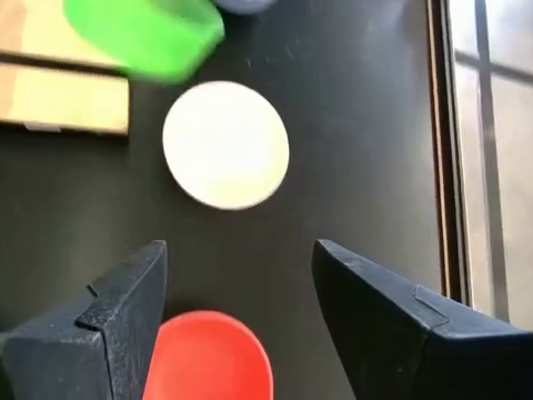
In 3D, how far are the fingertips from the red bowl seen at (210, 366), in centimetres?
35.2 centimetres

